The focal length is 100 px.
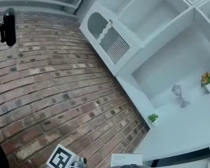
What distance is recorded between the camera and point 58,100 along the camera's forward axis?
57.5cm

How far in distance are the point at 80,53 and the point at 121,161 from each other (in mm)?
945

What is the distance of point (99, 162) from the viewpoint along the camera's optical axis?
0.43m

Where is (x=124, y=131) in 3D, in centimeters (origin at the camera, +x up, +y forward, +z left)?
(-34.9, 66.0, -13.9)

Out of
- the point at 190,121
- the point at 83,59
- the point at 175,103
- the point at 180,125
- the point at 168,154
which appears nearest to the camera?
the point at 168,154

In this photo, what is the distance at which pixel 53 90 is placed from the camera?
1.968 ft

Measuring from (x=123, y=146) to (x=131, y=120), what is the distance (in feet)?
0.87

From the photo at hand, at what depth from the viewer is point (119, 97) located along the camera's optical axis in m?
0.88

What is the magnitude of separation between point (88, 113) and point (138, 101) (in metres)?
0.40

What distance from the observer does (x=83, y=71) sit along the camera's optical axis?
840 millimetres

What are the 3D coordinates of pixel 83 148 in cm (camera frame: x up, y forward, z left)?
(-32.4, 45.4, 13.2)

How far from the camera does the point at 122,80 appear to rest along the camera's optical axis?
81.8cm

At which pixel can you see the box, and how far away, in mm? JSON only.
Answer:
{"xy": [125, 159], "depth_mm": 199}

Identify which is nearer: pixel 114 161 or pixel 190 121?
pixel 114 161

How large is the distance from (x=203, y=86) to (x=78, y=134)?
0.92 metres

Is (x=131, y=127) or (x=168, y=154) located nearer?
(x=168, y=154)

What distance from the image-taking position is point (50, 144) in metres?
0.40

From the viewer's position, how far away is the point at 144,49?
65.3cm
